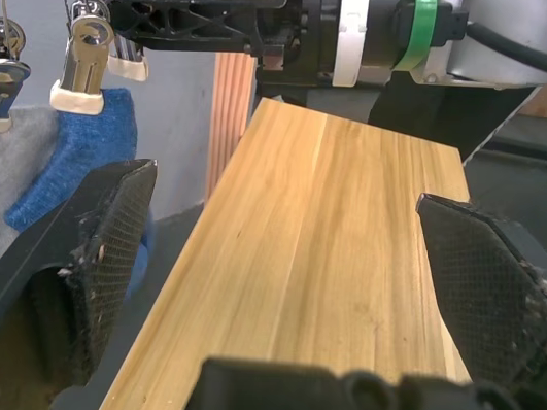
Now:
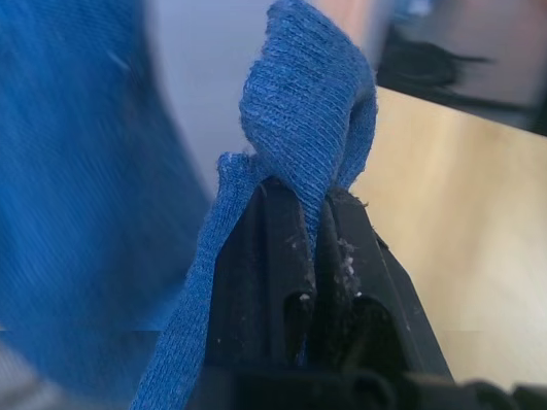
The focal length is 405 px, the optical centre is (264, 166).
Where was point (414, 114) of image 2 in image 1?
[296, 126]
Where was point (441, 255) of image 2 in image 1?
[324, 223]
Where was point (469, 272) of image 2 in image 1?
[341, 231]
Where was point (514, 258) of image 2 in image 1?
[367, 217]
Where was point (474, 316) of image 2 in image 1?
[346, 257]
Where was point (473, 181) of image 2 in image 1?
[339, 171]
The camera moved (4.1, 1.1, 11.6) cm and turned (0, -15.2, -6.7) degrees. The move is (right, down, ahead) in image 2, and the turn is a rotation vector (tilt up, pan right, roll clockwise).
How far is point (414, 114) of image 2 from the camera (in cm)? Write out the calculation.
In image 1: (296, 126)
Lens distortion: small
Without the rotation = (296, 126) rotated by (0, 15.2, 6.7) degrees = (414, 134)
Shift in y = 134 - 114 = 20 px
Pixels from centre = 134 - 166 = -32 px
Depth = (focal length × move down - pixels from centre × move ahead) / shift = (405 × 1.1 - (-32) × 11.6) / 20 = (445.5 - (-371.2)) / 20 = 816.7 / 20 = 40.8 cm
